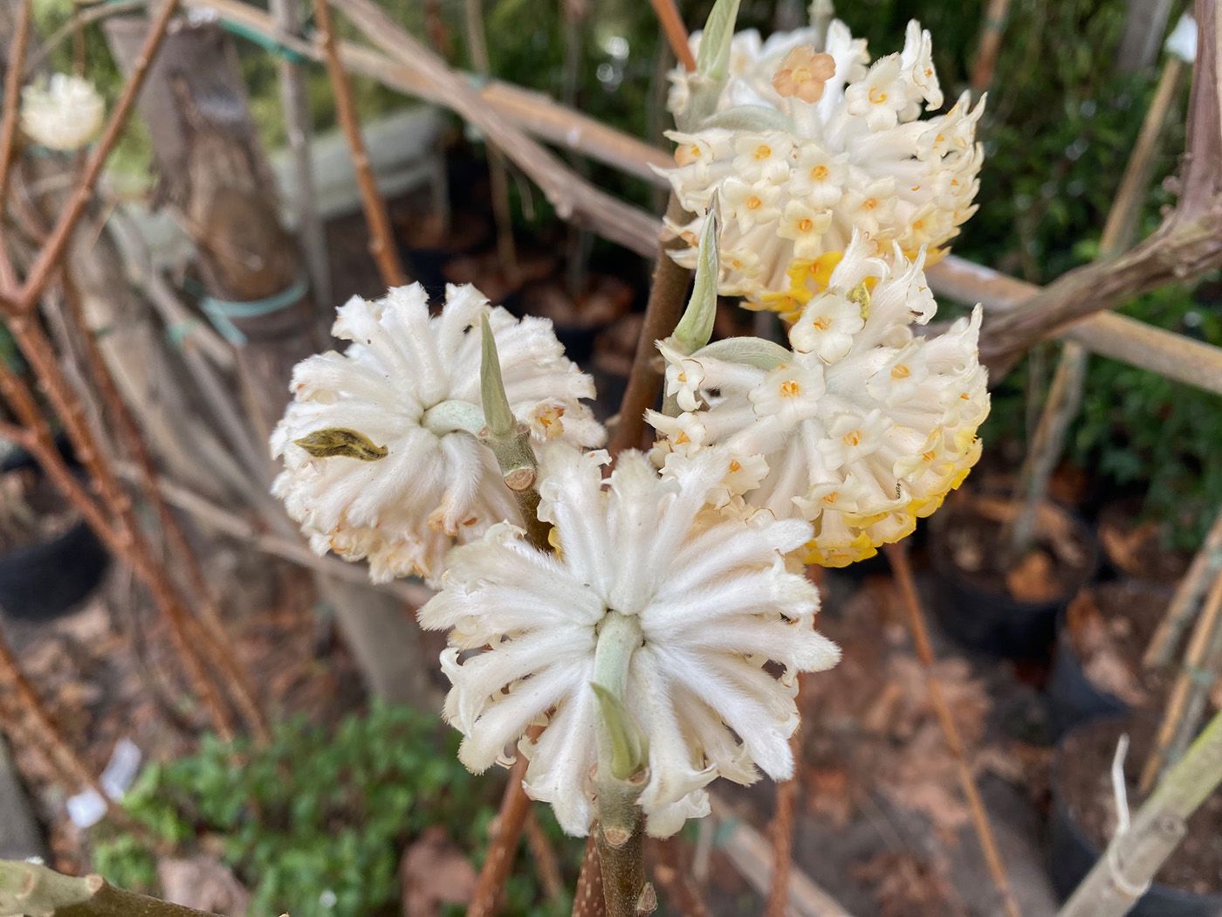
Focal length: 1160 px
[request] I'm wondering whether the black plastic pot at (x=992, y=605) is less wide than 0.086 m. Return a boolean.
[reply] false
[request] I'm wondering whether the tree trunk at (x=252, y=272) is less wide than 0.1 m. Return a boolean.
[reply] true
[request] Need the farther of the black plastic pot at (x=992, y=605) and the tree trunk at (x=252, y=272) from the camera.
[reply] the black plastic pot
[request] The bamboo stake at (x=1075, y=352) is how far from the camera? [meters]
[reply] 1.233 m
